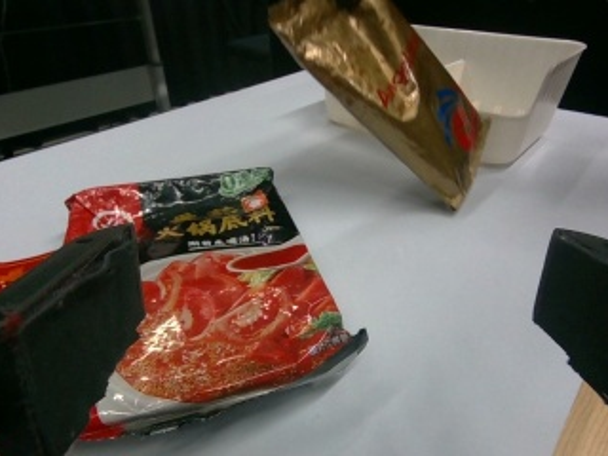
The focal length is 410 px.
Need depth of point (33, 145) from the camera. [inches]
74.3 in

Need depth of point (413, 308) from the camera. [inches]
9.4 in

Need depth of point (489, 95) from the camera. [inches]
18.5 in

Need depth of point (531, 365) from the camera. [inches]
8.1 in

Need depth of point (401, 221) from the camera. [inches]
12.4 in

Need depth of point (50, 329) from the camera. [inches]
2.3 in

